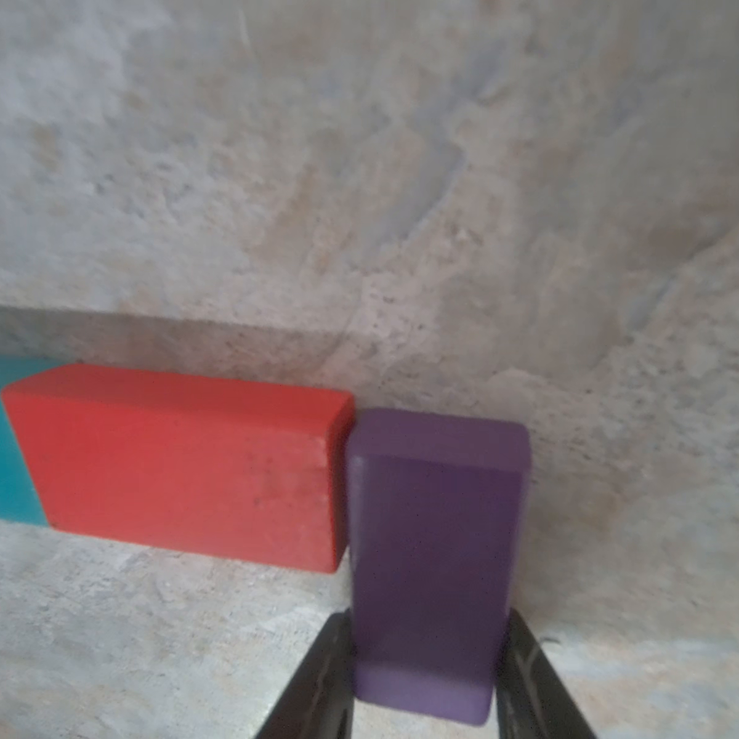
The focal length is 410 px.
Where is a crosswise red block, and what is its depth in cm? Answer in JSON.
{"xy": [183, 463], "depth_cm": 7.3}
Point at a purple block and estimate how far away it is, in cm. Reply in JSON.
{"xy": [412, 653], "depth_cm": 8.3}
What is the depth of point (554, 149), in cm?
6.1
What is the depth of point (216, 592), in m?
0.11
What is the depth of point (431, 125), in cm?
6.3
